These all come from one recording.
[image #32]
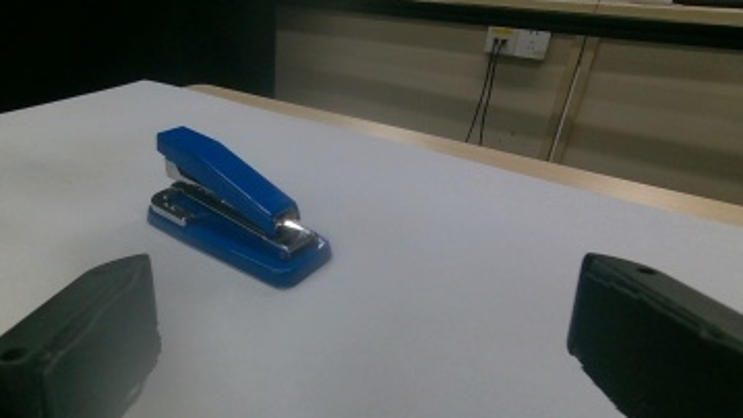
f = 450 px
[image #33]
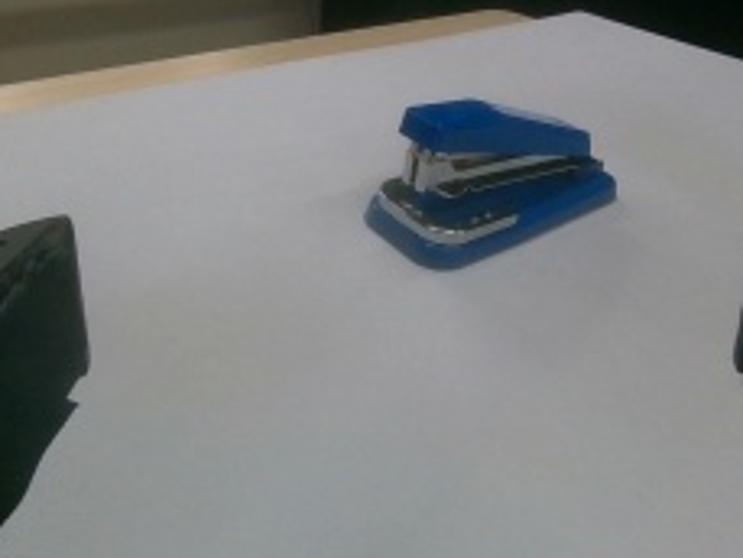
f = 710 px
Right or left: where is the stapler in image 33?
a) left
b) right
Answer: b)
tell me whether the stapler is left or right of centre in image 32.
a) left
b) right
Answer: a)
